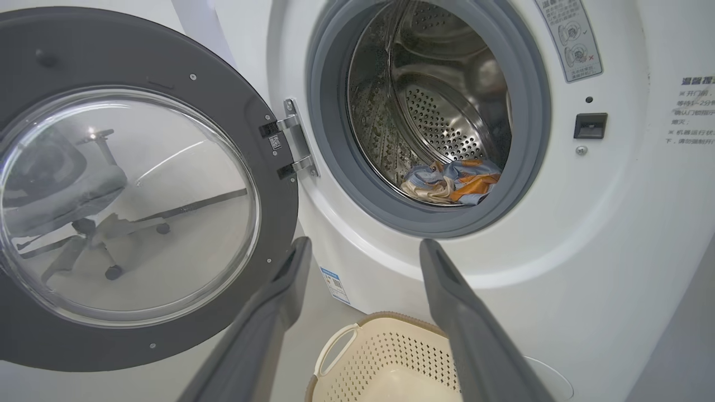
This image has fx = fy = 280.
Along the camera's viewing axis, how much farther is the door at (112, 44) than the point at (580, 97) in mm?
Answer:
Something like 89 millimetres.
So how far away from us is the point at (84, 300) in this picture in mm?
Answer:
Its depth is about 354 millimetres.
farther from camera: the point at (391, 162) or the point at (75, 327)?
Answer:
My answer is the point at (391, 162).
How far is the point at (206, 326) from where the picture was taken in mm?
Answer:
I'd estimate 460 millimetres.
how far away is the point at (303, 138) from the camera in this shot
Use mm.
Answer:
Its depth is about 469 millimetres.
